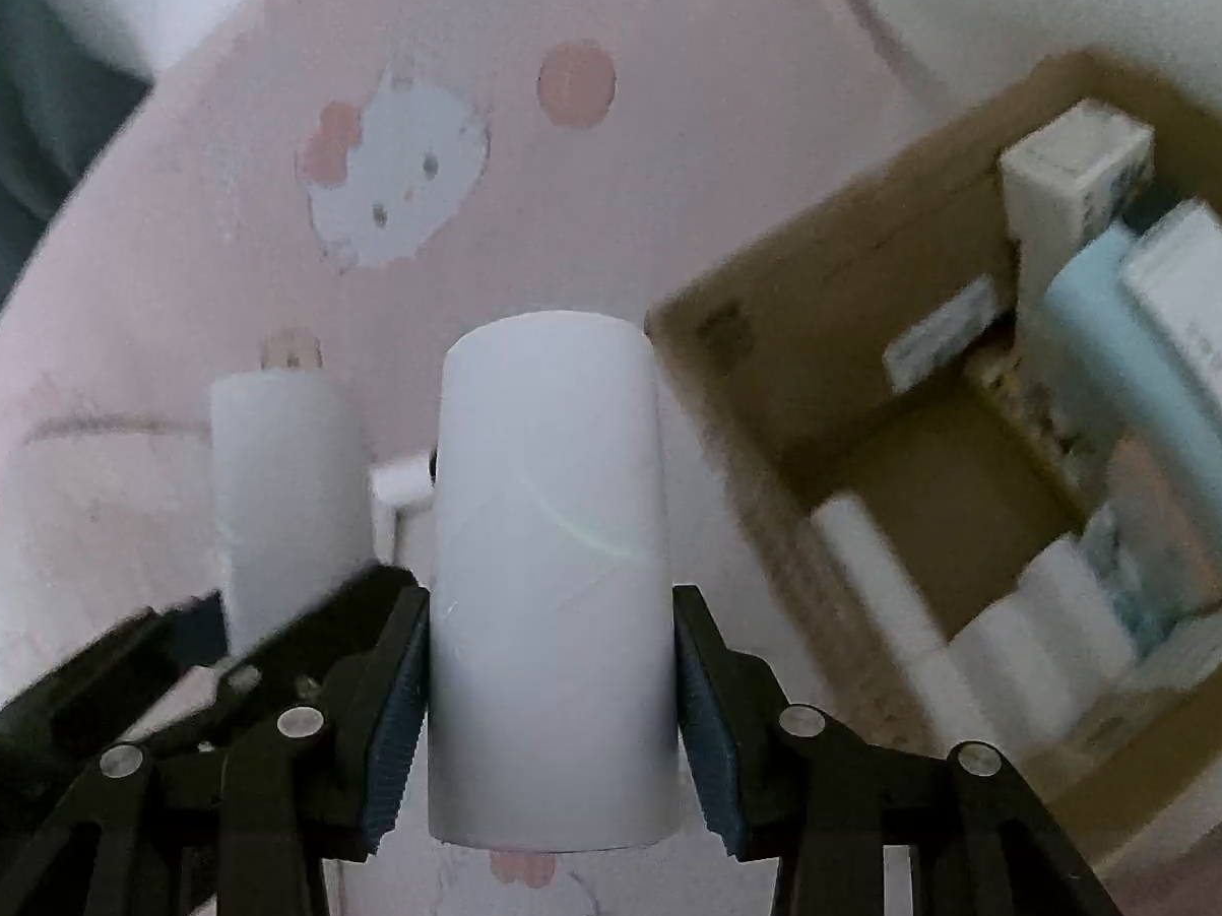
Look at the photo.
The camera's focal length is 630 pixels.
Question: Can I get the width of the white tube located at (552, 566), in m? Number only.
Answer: 0.045

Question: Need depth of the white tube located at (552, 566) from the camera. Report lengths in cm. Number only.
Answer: 10.3

